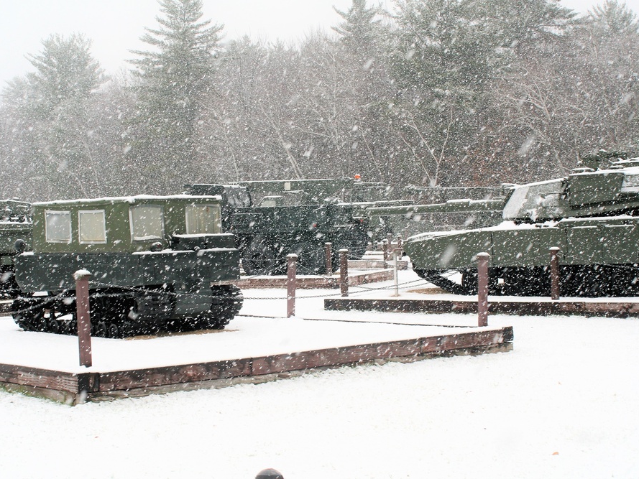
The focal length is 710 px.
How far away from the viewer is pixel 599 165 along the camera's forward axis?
1394 cm

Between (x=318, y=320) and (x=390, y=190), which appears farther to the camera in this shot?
(x=390, y=190)

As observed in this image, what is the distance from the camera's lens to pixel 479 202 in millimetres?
16102

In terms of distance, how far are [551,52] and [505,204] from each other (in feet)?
78.9

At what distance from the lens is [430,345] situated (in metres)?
8.27

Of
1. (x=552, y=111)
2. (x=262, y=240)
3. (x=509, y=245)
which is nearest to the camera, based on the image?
(x=509, y=245)

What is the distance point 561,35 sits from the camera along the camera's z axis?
124ft

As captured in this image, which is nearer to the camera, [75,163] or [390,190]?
[390,190]

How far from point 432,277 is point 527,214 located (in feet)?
7.30

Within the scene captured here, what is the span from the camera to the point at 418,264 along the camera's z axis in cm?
1380

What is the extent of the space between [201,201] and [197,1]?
111 ft

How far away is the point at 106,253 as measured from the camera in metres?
9.24

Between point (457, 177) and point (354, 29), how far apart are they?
12.4 meters

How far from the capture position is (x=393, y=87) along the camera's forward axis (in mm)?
37324

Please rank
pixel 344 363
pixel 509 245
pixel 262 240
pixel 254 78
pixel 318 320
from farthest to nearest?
pixel 254 78
pixel 262 240
pixel 509 245
pixel 318 320
pixel 344 363

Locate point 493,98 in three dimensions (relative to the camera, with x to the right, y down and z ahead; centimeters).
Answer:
(816, -661, 3353)

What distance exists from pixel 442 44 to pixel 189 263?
2663 centimetres

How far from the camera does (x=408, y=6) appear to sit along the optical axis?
110ft

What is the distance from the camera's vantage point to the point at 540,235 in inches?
508

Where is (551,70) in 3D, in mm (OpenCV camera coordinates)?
(10973, -7984, 33806)

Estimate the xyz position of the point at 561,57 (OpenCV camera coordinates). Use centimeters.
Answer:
(1252, -944, 3698)

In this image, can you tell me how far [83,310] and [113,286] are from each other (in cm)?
193

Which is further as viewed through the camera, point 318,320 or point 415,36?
point 415,36
